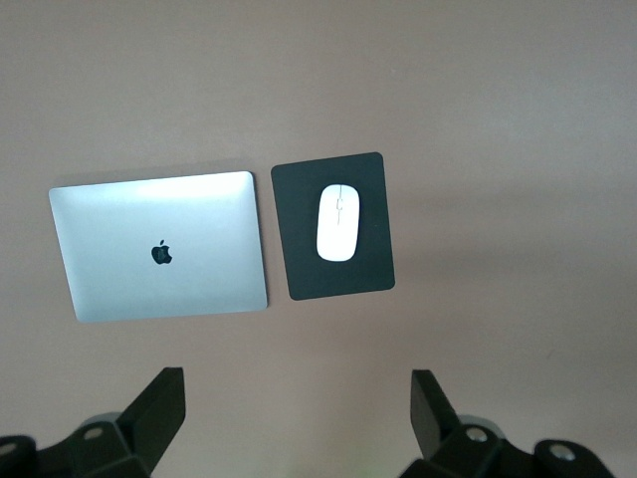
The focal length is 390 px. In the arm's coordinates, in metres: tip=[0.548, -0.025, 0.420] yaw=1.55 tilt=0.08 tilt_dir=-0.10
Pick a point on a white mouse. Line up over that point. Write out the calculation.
White mouse: at (339, 206)
Where the gripper would land: (316, 241)
Offset right in the image ≈ 0.035 m
Offset up in the image ≈ 0.050 m
Image right, in the arm's axes = (cos(yaw), sin(yaw)) = (cos(1.55), sin(1.55)) = (0.021, 1.000)
Image up, in the arm's axes = (-sin(yaw), cos(yaw)) = (-1.000, 0.021)
Move = offset right × image right + offset up × image up = 0.035 × (0.021, 1.000) + 0.050 × (-1.000, 0.021) = (-0.049, 0.036) m
New position = tip + move = (0.548, -0.025) + (-0.049, 0.036) = (0.499, 0.011) m
Length of the move = √((-0.049)² + 0.036²) = 0.061 m
Lined up to begin with (within 0.02 m)? 0.061 ≥ 0.02, so no
